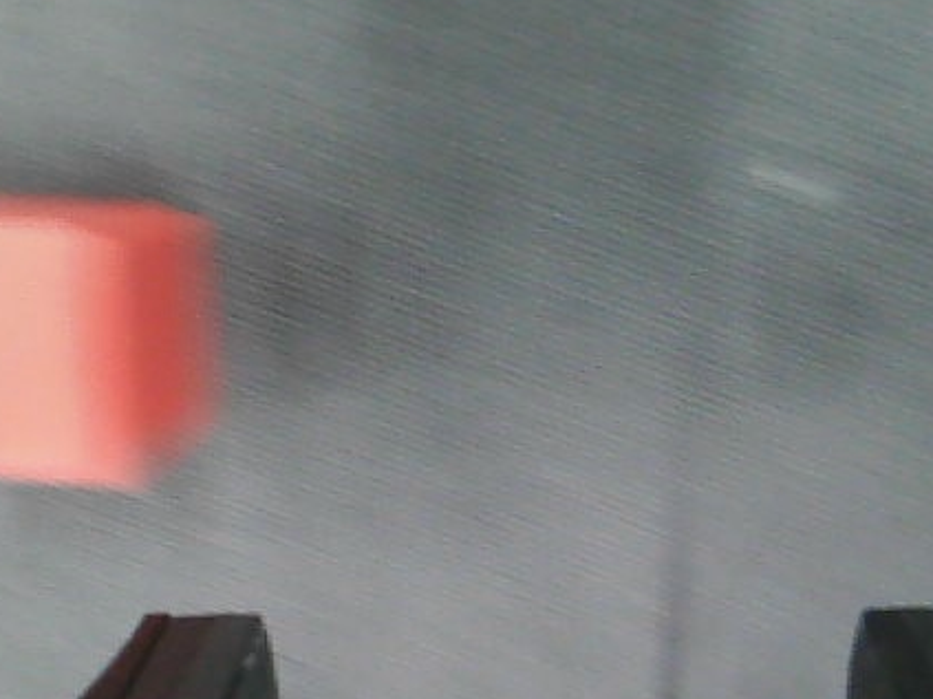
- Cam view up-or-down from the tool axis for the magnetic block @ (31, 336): up
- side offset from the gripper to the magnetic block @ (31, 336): 0.073m to the left
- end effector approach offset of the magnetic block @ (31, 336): 0.048m
